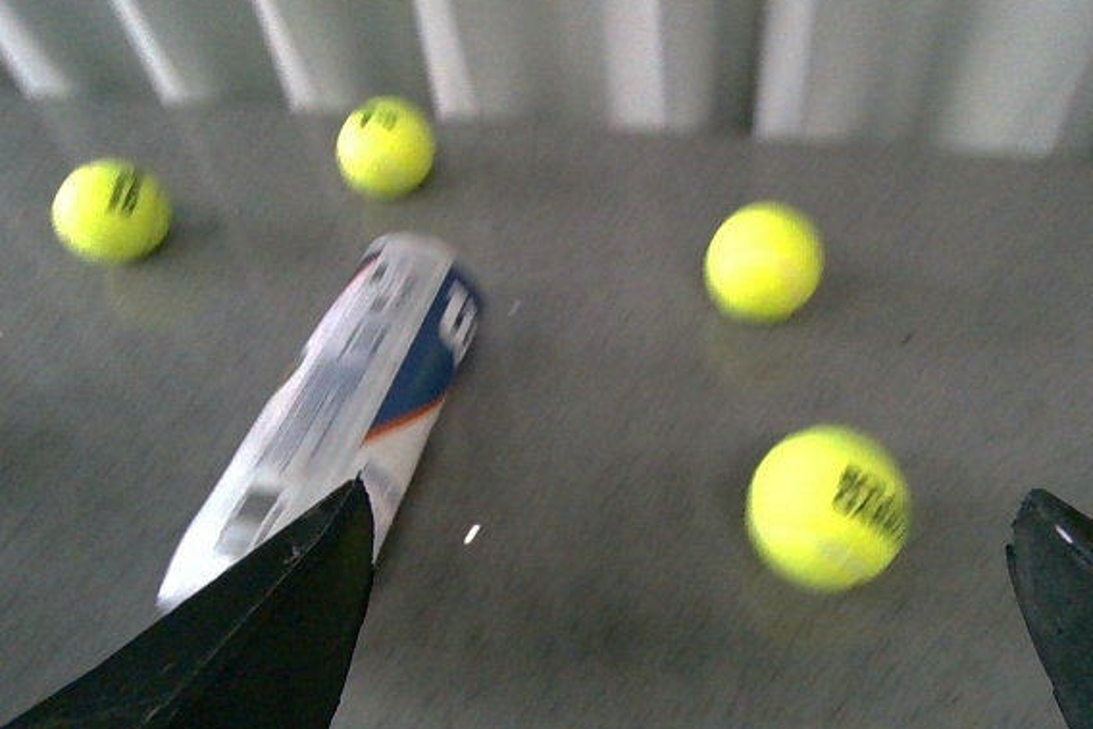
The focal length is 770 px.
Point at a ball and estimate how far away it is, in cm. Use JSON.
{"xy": [828, 516], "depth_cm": 30.9}
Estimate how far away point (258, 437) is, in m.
0.336
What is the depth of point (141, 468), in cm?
41.6
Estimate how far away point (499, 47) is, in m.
0.643
